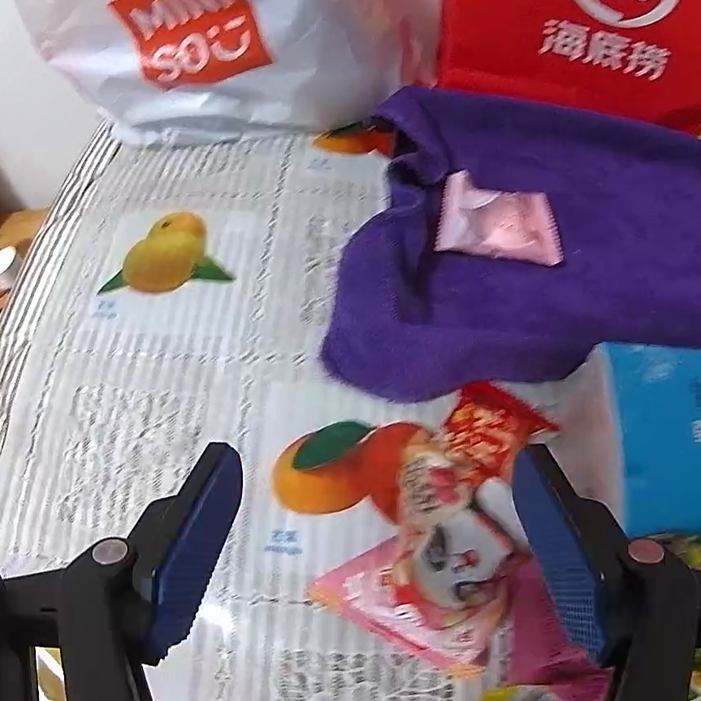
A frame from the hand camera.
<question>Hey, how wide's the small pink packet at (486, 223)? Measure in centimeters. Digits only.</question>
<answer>3.8</answer>
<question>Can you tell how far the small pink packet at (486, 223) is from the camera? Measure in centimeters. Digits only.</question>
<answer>27.5</answer>
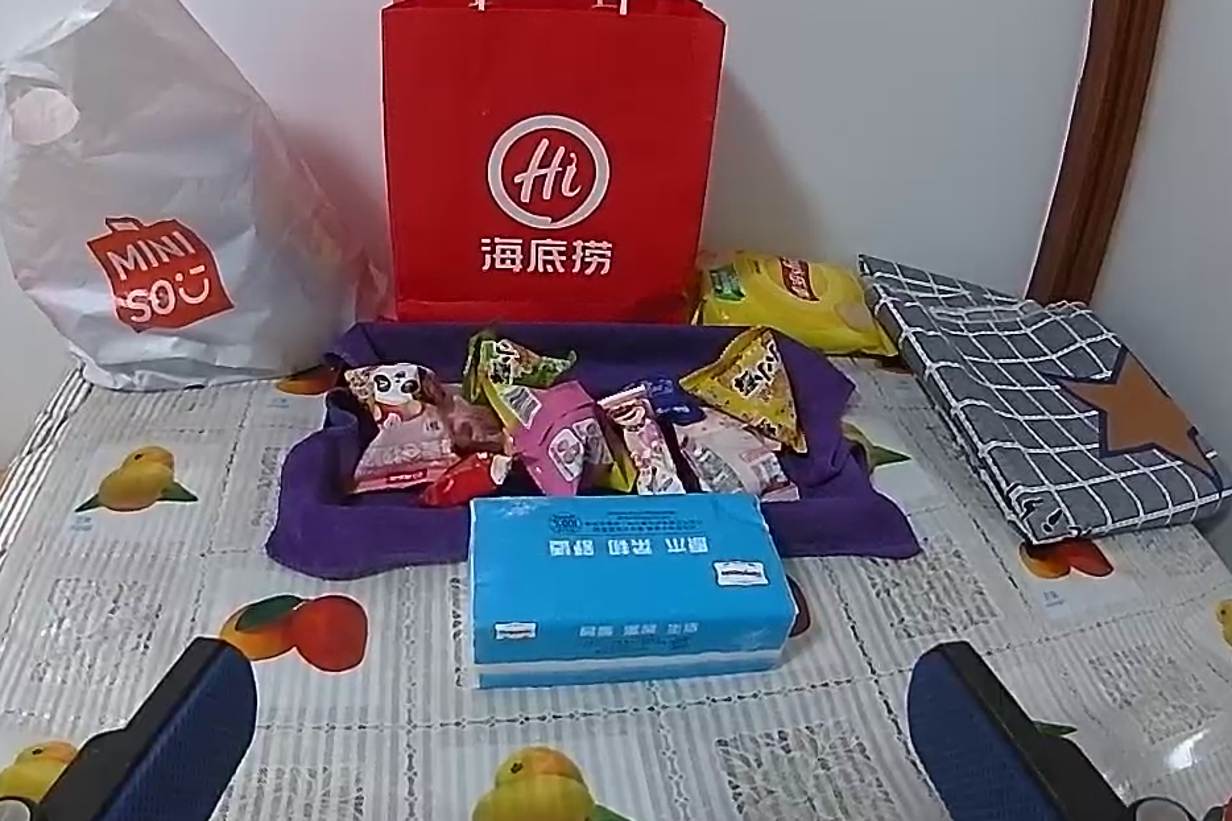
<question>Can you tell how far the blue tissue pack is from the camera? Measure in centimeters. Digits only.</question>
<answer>37.3</answer>
